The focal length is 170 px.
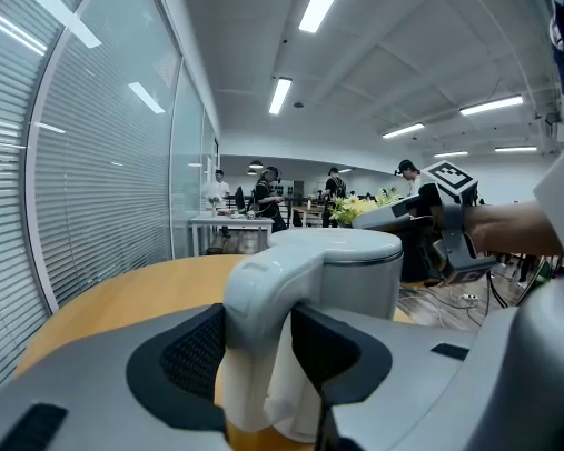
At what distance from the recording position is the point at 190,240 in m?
1.70

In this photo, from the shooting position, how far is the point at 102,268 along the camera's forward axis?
45.8 cm

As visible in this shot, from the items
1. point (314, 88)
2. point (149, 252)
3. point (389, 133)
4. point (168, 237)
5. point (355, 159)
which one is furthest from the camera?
point (355, 159)

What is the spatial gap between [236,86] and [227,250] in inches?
125.98

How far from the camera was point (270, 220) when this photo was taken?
5.974 feet

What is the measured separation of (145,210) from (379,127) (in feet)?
18.75

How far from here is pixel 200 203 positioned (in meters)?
2.06

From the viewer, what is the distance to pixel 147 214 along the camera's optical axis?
0.82 m

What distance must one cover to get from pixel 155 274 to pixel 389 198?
30.36 inches

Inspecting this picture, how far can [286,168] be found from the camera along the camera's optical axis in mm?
4547

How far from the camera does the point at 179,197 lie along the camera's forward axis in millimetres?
1330

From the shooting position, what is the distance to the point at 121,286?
15.23 inches

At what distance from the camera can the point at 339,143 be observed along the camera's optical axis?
164.66 inches

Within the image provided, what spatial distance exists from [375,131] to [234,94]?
153.69 inches

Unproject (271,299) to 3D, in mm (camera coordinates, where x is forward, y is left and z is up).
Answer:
(83, 5, -39)

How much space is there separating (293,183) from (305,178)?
382 mm

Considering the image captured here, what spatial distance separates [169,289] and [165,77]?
1.34m

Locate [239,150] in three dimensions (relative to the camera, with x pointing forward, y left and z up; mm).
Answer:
(3727, 979, 1816)

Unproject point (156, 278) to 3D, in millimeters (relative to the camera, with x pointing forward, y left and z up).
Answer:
(481, 440, -193)

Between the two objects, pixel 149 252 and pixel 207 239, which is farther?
pixel 207 239

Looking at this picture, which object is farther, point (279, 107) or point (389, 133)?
point (389, 133)

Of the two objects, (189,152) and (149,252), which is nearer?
(149,252)

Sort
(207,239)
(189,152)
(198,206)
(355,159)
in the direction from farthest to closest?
(355,159)
(207,239)
(198,206)
(189,152)
